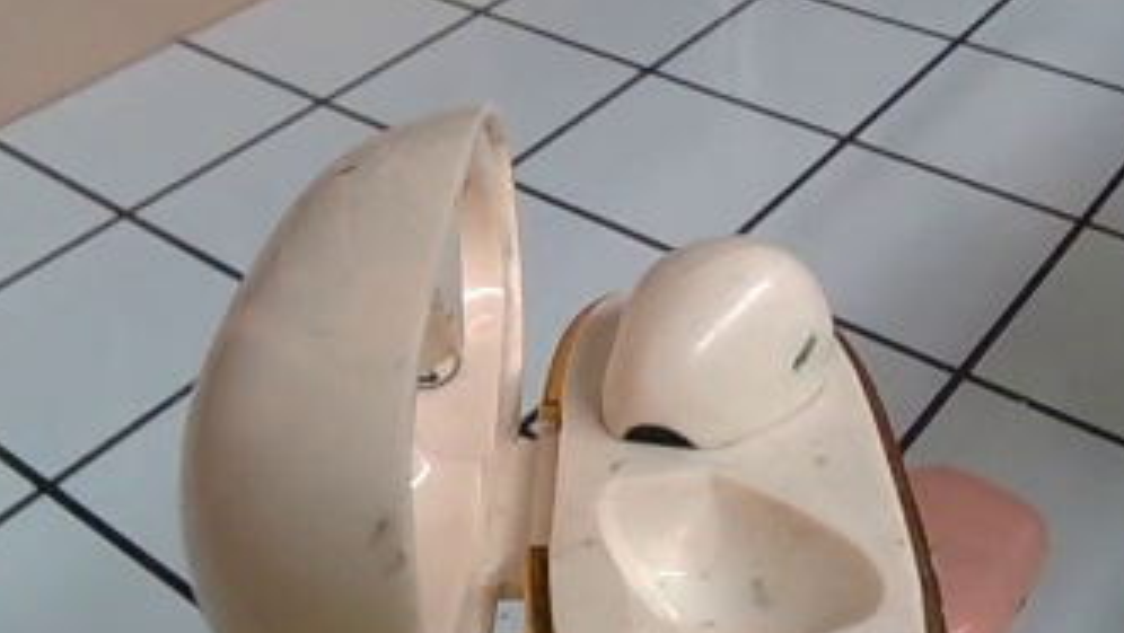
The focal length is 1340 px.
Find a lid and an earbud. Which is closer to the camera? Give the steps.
Lid: pixel (353, 478), depth: about 5.8 cm
Earbud: pixel (729, 336), depth: about 8.6 cm
Depths: 5.8 < 8.6
Closer to the camera: lid
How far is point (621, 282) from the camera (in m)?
0.470
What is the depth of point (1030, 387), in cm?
42.3
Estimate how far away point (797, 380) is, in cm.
8.8
